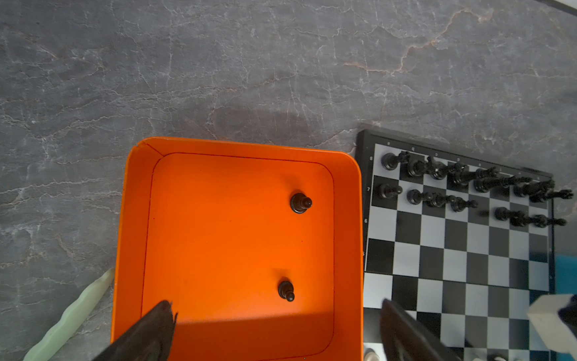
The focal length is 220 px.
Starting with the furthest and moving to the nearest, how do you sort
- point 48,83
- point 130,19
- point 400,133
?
point 400,133, point 130,19, point 48,83

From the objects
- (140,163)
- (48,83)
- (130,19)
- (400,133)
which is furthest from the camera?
(400,133)

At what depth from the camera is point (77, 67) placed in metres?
0.20

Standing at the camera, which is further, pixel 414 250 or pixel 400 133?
pixel 400 133

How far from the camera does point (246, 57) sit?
9.55 inches

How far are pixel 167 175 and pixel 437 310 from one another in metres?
0.31

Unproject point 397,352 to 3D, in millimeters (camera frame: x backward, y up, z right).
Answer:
(-82, -59, 39)

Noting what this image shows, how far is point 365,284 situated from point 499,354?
184 millimetres

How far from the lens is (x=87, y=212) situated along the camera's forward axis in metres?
0.19

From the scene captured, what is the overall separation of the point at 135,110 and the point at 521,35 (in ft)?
1.74

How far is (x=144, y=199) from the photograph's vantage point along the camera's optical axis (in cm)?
18.7

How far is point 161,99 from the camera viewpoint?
0.22 m

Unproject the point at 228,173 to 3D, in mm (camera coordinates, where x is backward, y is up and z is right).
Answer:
(-221, 6, -60)

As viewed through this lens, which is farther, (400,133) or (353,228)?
(400,133)

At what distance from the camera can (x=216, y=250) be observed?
0.691 feet

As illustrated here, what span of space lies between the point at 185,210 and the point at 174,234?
0.02 meters

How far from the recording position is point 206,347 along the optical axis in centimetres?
19.9

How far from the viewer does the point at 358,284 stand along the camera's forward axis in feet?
0.62

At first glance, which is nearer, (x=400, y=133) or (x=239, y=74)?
(x=239, y=74)

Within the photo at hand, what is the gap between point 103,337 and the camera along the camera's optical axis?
0.18 meters

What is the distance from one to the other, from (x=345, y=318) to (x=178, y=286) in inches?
6.17

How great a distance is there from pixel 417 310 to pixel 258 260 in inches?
7.00

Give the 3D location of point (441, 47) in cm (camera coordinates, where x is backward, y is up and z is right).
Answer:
(-31.1, 16.5, 20.4)
